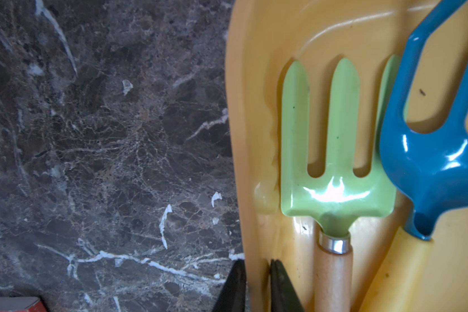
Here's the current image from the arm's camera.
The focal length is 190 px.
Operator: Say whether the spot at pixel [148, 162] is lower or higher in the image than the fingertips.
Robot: In the image, the spot at pixel [148, 162] appears higher than the fingertips.
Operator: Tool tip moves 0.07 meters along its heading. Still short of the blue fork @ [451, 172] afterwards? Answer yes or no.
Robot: No
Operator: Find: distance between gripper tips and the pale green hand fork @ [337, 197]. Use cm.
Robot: Something like 6.4 centimeters.
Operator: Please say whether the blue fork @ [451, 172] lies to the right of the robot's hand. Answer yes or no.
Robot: Yes
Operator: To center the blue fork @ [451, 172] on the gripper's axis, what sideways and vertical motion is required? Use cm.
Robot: Move the gripper 10.7 centimeters to the right and 3.7 centimeters up.
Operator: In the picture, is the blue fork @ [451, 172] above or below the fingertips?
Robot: The blue fork @ [451, 172] appears above the fingertips in the picture.
